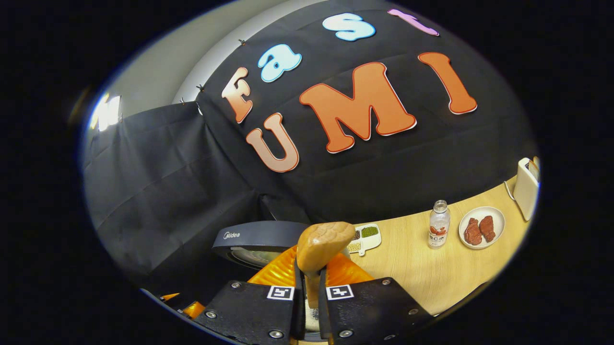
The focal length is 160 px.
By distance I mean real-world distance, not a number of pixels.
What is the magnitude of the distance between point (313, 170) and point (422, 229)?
514 millimetres

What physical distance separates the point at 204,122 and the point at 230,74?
411 mm

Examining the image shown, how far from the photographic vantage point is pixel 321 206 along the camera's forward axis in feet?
2.360

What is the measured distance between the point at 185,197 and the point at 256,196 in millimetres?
424

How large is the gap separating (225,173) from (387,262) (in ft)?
2.833

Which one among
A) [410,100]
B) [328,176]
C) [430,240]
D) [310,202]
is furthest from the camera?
[310,202]

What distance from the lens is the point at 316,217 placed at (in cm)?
76.7

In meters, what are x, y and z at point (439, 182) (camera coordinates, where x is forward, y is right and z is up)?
(0.414, 0.488, -0.030)

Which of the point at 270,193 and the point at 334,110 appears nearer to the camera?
the point at 334,110

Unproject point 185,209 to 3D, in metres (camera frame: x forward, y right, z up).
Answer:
(0.620, -0.664, -0.207)

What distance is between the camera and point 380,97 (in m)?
0.393

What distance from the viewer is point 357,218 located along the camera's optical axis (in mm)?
668

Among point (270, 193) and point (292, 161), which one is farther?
point (270, 193)

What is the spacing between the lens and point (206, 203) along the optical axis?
2.359ft

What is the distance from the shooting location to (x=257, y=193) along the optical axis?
802mm

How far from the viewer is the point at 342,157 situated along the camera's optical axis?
1.854 feet

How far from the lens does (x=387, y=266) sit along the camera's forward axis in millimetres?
345

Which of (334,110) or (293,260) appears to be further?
(334,110)

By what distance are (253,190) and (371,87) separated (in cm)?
76.8

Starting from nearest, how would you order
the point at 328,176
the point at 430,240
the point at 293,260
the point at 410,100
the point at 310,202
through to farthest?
the point at 293,260, the point at 430,240, the point at 410,100, the point at 328,176, the point at 310,202

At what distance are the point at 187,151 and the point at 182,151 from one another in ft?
0.121

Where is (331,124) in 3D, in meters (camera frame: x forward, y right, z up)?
(0.518, 0.083, 0.208)

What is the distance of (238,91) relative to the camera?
1.928 feet
